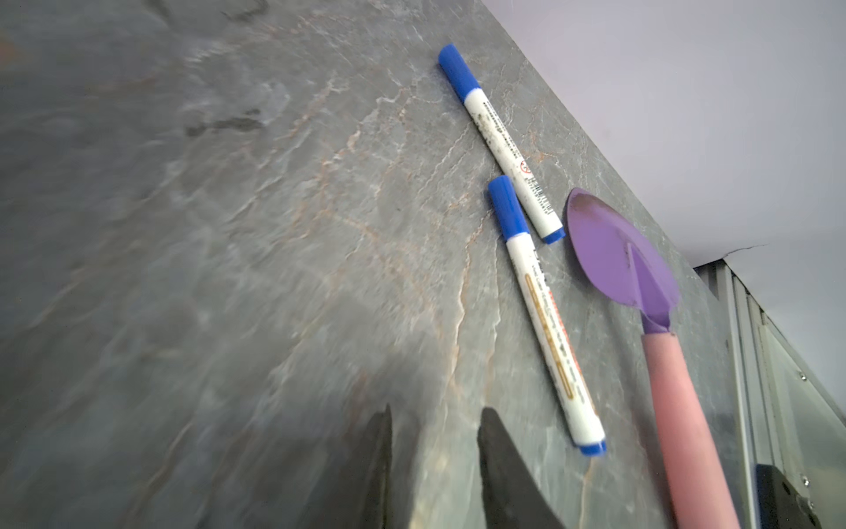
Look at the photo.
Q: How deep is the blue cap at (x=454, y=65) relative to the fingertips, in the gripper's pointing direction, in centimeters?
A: about 15.9 centimeters
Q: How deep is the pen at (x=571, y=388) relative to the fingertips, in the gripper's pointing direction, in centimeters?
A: about 3.6 centimeters
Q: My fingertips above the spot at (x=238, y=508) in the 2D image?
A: yes
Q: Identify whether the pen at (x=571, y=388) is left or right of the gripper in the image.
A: right
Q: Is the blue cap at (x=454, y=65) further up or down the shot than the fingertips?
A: up
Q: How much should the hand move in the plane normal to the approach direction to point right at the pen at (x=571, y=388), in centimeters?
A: right 6.7 centimeters; down 2.4 centimeters
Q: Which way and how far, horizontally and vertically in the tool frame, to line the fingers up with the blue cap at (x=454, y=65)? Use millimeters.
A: right 19 millimeters; up 106 millimeters
